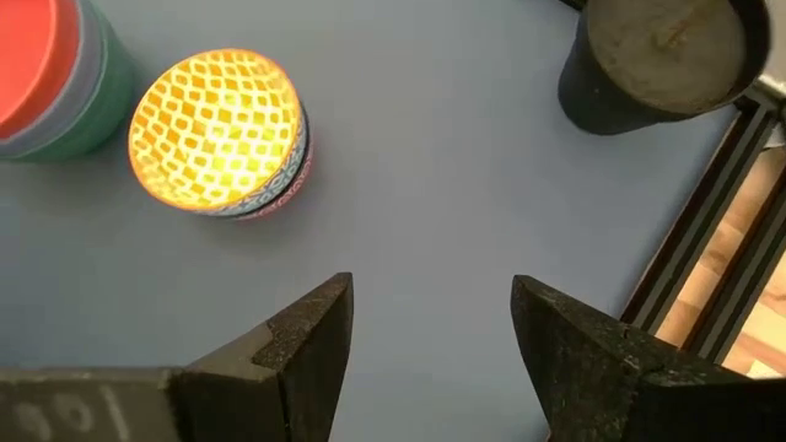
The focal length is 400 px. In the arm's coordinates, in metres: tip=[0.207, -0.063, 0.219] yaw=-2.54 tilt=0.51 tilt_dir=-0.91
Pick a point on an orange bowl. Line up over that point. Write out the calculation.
Orange bowl: pixel (39, 22)
Going straight down, the gripper lands at: (420, 287)
Gap right in the image ≈ -0.240 m
Gap up in the image ≈ 0.165 m
Image right, in the arm's axes = (cos(yaw), sin(yaw)) = (cos(-2.54), sin(-2.54)) = (-0.824, -0.566)
Image up, in the arm's axes = (-sin(yaw), cos(yaw)) = (0.566, -0.824)
Move = gap right × image right + gap up × image up = -0.240 × (-0.824, -0.566) + 0.165 × (0.566, -0.824) = (0.291, 0.000) m
Target = tip + move = (0.207, -0.063) + (0.291, 0.000) = (0.498, -0.063) m
Distance to move = √(0.291² + 0.000²) = 0.291 m
Lined up before moving (within 0.02 m)? 0.291 ≥ 0.02, so no
